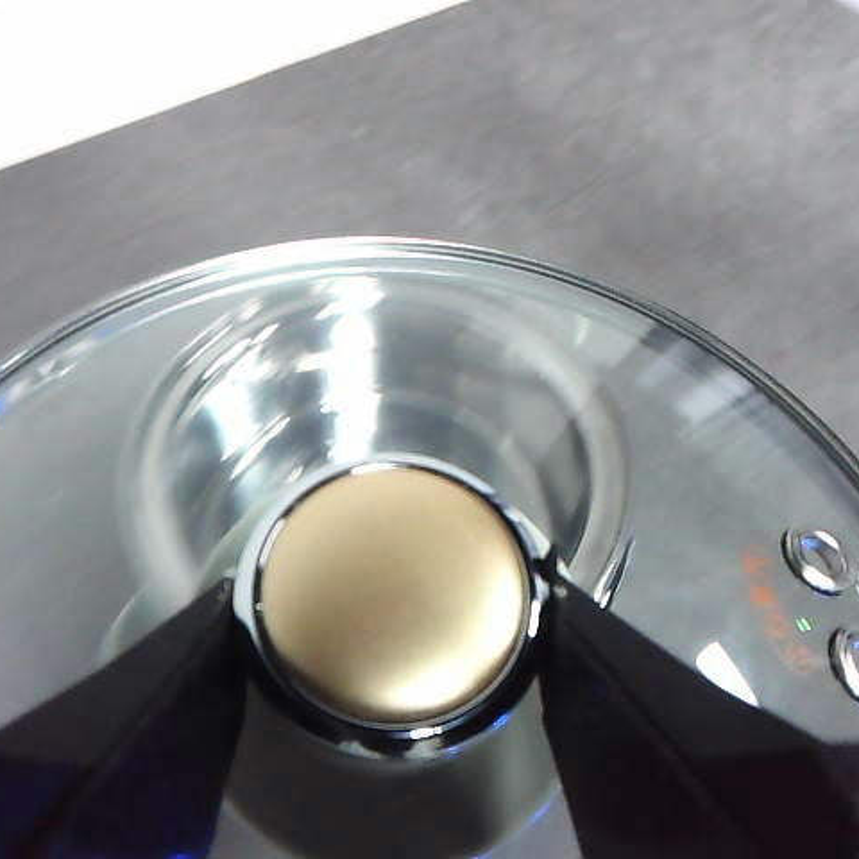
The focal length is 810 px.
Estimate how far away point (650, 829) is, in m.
0.09
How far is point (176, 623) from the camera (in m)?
0.11
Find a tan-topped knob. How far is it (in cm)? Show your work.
Pixel: (396, 580)
Endpoints: (260, 595), (528, 595)
Size in pixels = 528 − 260 = 268 px
Physical size ≈ 3.5 cm
Distance = focal length × physical size / size in pixels = 810 × 3.5 / 268 = 10.6 cm
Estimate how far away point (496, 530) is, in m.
0.11
